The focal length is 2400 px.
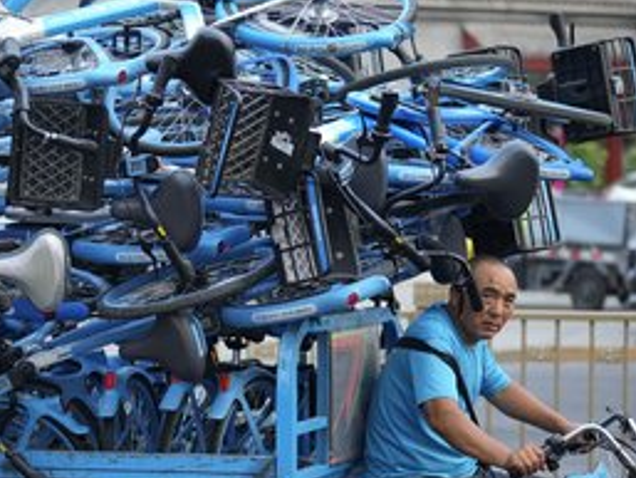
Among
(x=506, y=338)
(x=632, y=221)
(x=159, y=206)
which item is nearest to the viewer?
(x=159, y=206)

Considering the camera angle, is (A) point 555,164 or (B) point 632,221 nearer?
(A) point 555,164

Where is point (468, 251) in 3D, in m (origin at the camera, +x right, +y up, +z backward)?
(0.56, -0.05, -9.00)

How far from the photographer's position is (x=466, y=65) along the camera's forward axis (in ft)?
28.4

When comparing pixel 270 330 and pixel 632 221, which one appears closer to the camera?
pixel 270 330

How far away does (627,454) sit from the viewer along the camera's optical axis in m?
8.27

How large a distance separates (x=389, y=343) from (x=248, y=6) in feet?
4.66

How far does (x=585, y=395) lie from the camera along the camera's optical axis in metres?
16.9

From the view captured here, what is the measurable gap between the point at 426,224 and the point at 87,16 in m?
1.44

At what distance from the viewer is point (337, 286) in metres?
8.30

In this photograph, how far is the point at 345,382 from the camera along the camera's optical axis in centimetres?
860

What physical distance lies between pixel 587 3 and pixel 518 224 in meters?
39.1

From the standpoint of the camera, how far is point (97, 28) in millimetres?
8784

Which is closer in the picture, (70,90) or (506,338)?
(70,90)

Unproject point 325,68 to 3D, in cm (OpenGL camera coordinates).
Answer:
(3, 62, -878)

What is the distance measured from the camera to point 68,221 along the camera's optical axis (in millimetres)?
8481

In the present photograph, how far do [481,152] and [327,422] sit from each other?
1162 mm

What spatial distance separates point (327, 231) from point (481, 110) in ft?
3.69

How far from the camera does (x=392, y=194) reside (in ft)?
28.2

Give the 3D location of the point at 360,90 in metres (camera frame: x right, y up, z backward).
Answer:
(0.15, 0.52, -8.53)

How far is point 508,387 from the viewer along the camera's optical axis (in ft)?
29.9

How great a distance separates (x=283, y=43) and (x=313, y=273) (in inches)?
39.3

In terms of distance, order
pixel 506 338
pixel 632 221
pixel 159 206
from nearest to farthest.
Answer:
pixel 159 206, pixel 506 338, pixel 632 221
